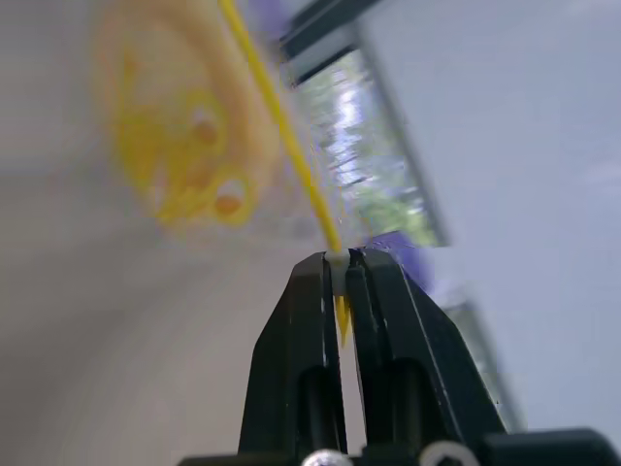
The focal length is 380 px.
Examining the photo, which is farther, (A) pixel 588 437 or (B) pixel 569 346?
(B) pixel 569 346

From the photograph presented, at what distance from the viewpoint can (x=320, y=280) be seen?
0.259 feet

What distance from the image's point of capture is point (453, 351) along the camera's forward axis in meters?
0.063

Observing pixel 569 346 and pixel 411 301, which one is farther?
pixel 569 346

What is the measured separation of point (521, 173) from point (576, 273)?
0.167 meters

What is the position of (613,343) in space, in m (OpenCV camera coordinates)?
(0.442, 0.159, 0.539)

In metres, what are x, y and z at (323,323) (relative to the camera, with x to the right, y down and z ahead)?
(0.003, 0.016, 0.067)

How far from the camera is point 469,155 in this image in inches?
23.96

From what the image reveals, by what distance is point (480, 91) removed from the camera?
0.582 metres

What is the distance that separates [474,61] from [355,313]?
2.067ft

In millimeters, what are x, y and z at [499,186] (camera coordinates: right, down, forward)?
(305, -71, 596)

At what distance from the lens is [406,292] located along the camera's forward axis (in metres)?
0.072

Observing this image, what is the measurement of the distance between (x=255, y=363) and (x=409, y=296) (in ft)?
0.100

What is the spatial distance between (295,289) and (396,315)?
0.068ft

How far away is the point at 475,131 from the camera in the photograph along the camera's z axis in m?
0.596

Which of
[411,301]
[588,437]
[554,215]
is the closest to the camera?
[588,437]

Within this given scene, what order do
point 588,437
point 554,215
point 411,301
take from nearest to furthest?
1. point 588,437
2. point 411,301
3. point 554,215

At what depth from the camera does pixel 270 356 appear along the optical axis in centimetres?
6.5

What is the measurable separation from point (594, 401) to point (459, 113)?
1.583ft

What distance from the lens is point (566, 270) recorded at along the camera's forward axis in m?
0.561

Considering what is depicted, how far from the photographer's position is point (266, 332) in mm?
70

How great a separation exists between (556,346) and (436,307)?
0.649 metres
